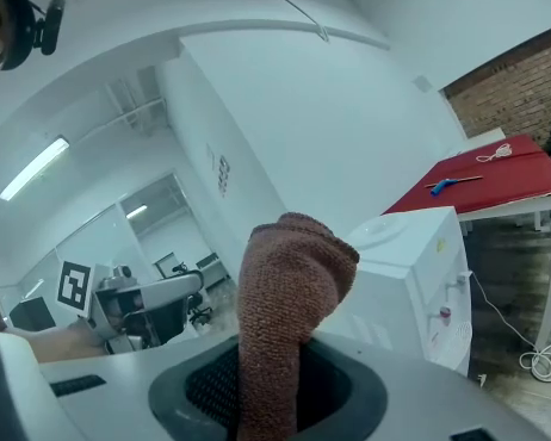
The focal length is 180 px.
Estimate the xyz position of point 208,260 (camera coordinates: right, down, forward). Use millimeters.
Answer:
(-2114, 1234, 5319)

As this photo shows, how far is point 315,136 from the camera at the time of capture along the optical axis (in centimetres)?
79.9

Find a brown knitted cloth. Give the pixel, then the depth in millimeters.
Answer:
[285, 324], 66 millimeters

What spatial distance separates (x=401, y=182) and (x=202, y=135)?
1.363m

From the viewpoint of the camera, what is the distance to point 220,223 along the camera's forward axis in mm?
2427

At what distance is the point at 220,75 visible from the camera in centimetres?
69.9

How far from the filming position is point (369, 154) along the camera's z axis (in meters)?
0.906

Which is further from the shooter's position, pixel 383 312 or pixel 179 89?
pixel 179 89

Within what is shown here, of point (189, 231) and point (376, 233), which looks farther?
point (189, 231)

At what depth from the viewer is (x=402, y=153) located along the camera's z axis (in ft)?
3.391

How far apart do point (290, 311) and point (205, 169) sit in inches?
72.42

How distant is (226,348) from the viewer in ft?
0.215

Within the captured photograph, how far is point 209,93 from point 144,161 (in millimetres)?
2197

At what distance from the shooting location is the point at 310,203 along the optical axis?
72.4 centimetres

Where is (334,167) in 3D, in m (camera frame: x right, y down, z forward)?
(0.271, -0.246, 0.802)

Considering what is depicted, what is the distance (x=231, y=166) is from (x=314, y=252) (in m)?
0.987

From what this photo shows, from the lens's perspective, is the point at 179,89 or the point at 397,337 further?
the point at 179,89

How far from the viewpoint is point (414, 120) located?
121.5 cm
